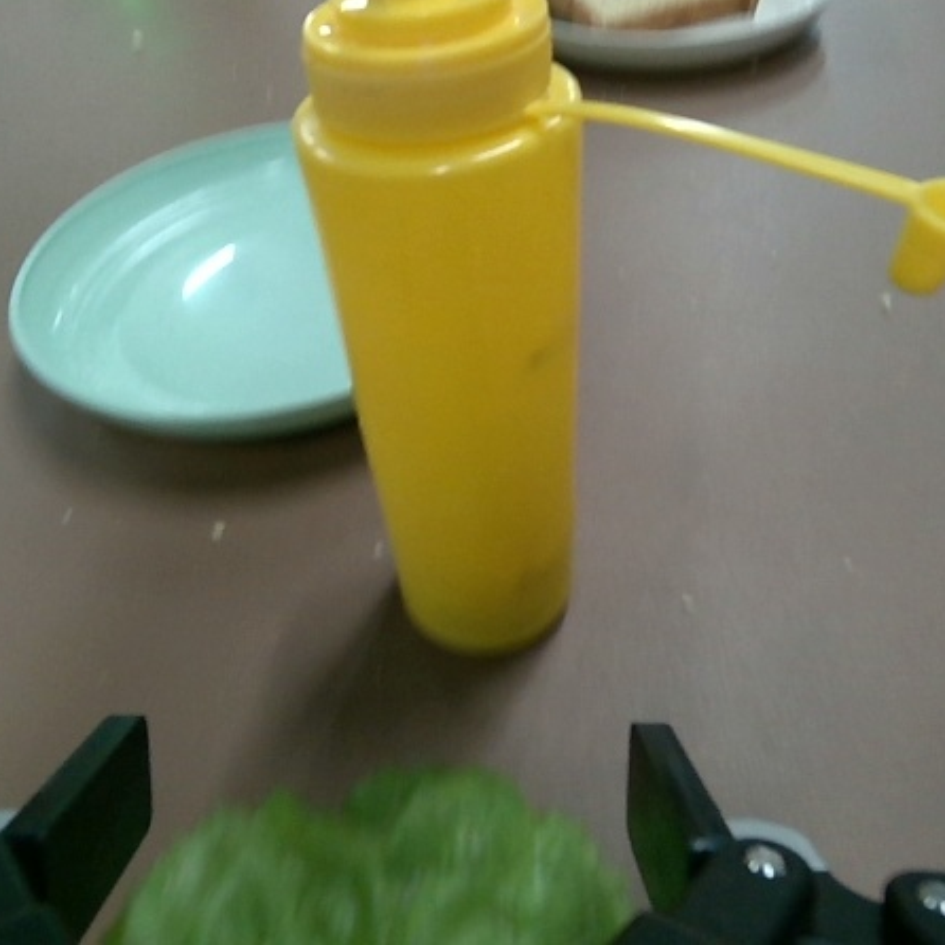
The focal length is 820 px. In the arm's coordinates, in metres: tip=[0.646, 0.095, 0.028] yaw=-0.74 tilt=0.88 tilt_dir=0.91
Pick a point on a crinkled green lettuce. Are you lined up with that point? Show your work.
Crinkled green lettuce: pixel (433, 854)
Spot straight below the gripper: (413, 788)
Offset right in the picture ≈ 0.004 m
Offset up in the picture ≈ -0.015 m
Picture right, in the arm's axes = (cos(yaw), sin(yaw)) = (cos(-0.74), sin(-0.74)) = (0.738, -0.674)
Picture up, in the arm's axes = (-sin(yaw), cos(yaw)) = (0.674, 0.738)
Move = offset right × picture right + offset up × picture up = 0.004 × (0.738, -0.674) + (-0.015) × (0.674, 0.738) = (-0.007, -0.014) m
Target = tip + move = (0.646, 0.095) + (-0.007, -0.014) = (0.639, 0.081) m
Length of the move = √((-0.007)² + (-0.014)²) = 0.016 m
Lined up (within 0.02 m)? 0.016 < 0.02, so yes
